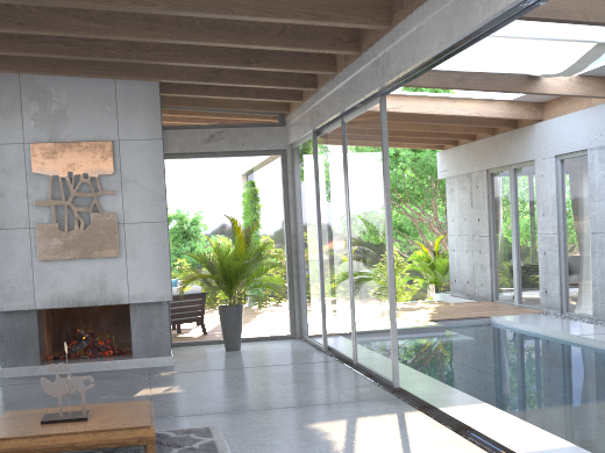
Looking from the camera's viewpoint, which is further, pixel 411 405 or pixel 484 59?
pixel 484 59

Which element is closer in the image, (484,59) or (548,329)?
(484,59)

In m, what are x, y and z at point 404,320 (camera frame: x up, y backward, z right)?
(-1.49, -16.31, 1.62)

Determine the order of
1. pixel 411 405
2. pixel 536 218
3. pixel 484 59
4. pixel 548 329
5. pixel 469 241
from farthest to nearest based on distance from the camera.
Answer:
pixel 469 241 > pixel 536 218 > pixel 548 329 > pixel 484 59 > pixel 411 405

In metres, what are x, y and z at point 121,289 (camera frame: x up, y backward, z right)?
(-0.75, -12.17, -2.12)

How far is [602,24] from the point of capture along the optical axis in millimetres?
9605

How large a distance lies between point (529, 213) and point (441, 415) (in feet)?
32.1

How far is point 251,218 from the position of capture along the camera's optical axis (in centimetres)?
1458

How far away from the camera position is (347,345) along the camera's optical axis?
11784 millimetres

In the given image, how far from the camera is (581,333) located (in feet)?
43.1

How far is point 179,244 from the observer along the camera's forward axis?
14.4 meters

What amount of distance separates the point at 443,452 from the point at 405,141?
14.6 meters

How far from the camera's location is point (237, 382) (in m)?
10.5

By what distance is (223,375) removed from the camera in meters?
11.1

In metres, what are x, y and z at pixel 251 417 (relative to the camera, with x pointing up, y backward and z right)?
(-1.58, -8.47, -0.42)

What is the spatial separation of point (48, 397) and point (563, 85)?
7926 millimetres

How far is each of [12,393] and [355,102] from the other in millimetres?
4601

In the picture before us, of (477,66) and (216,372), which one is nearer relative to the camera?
(216,372)

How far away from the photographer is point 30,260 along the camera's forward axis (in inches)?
473

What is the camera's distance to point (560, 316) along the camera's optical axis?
15.7m

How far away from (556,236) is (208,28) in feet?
27.5

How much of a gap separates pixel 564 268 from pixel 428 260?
22.6 ft

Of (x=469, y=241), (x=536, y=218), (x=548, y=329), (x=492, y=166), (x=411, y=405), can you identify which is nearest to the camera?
(x=411, y=405)
